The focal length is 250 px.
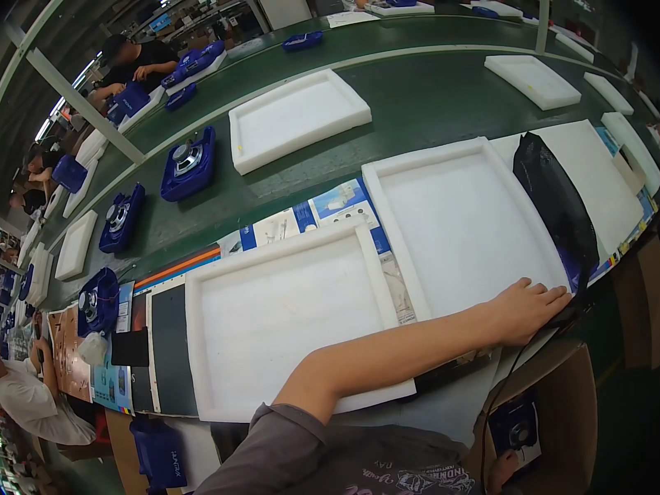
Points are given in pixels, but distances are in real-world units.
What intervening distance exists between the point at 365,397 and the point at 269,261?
270 mm

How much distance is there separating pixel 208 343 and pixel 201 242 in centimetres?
23.5

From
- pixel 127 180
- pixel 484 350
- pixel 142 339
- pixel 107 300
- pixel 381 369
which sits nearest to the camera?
pixel 381 369

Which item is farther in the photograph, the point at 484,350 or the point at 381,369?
the point at 484,350

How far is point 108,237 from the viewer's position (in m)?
0.599

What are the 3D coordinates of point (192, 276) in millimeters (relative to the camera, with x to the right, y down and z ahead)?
(-256, 54, 420)

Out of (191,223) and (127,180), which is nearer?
(191,223)

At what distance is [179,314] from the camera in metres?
0.470

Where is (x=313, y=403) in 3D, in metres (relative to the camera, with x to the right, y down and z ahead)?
(-0.017, 0.183, 0.257)

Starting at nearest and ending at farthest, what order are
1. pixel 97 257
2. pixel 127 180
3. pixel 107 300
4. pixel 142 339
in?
pixel 142 339, pixel 107 300, pixel 97 257, pixel 127 180

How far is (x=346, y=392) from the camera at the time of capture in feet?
0.917

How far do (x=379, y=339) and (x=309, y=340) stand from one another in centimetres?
12.9

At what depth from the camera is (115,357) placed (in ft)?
1.448

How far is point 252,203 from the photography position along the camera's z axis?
52.6cm

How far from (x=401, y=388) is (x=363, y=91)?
0.730 metres

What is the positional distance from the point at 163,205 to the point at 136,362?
45.7 centimetres

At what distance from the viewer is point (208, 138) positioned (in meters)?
0.617

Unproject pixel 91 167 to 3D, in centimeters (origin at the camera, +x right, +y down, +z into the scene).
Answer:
(-158.8, -56.5, 105.4)

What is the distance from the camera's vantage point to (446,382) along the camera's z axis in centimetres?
52.1

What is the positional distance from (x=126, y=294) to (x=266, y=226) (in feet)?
1.506

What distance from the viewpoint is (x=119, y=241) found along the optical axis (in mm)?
603

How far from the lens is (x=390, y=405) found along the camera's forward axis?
516 mm

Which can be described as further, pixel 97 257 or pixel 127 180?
pixel 127 180
